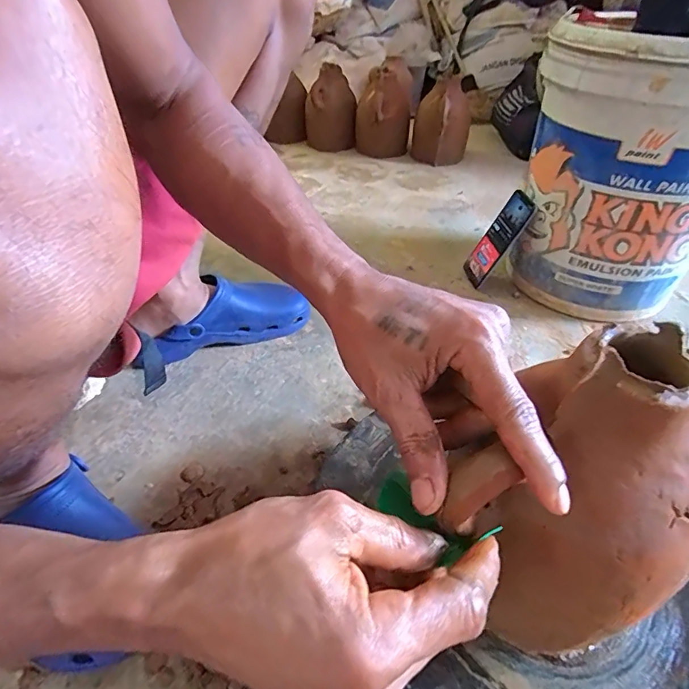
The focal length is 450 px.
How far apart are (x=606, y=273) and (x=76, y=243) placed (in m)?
0.709

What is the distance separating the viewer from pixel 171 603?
183mm

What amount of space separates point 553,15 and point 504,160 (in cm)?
65.4

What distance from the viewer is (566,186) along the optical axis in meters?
0.637

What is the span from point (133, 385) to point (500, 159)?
3.636 feet

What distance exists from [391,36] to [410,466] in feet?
5.867

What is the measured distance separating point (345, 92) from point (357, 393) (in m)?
0.968

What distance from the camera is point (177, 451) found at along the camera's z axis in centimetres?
52.2

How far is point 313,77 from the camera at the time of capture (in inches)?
60.99

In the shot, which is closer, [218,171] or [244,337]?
[218,171]

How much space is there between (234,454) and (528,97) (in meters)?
1.194

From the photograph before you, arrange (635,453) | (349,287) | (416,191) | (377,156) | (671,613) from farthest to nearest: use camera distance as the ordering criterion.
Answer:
(377,156) > (416,191) > (671,613) > (349,287) > (635,453)

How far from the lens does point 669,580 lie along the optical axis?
8.90 inches

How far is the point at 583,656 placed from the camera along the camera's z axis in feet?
0.978

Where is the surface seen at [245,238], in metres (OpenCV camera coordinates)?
(-0.072, -0.077, 0.329)

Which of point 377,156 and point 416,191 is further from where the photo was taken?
point 377,156

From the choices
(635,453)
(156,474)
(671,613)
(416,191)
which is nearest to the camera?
(635,453)

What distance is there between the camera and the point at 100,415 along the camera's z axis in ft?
1.822

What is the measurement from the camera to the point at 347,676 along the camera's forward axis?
0.160 metres

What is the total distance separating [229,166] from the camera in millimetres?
322

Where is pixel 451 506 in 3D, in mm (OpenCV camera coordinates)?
(54, 81, 227)

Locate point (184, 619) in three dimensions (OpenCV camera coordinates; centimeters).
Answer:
(-6.4, 11.0, 18.1)

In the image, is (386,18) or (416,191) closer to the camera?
(416,191)
